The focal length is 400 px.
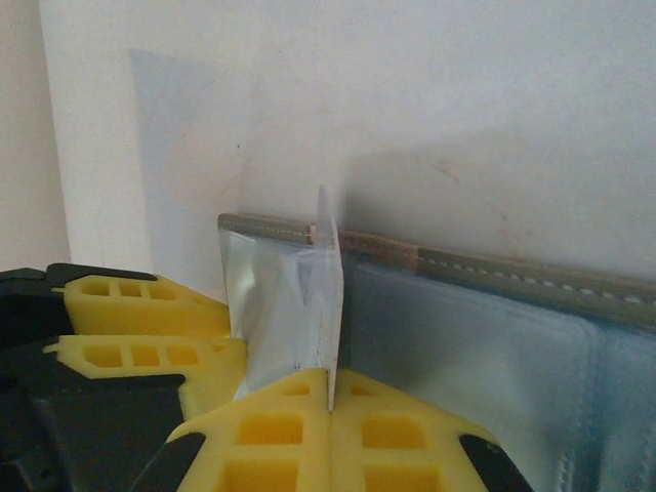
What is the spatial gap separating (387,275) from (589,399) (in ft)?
0.162

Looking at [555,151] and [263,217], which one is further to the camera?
[263,217]

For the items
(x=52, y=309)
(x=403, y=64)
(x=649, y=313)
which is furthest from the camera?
(x=52, y=309)

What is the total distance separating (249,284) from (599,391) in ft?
0.373

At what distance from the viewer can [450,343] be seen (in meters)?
0.090

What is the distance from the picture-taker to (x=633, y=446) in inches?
2.54

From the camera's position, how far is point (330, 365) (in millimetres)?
90

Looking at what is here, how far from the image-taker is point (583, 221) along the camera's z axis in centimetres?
7.0

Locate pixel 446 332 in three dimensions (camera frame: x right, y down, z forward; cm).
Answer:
(2.7, 1.9, 9.0)

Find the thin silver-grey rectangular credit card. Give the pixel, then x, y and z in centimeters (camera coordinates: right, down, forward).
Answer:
(326, 297), at (0.0, 1.5, 11.5)

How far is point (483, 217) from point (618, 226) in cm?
2.4

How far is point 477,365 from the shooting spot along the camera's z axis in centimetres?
8.5

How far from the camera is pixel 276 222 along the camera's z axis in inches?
5.60

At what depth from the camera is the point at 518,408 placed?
0.079 m

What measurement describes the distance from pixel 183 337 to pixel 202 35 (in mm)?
127

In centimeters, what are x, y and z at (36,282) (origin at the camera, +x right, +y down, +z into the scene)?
(-10.1, 1.3, 13.9)

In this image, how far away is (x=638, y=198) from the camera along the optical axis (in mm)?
63

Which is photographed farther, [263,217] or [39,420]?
[263,217]
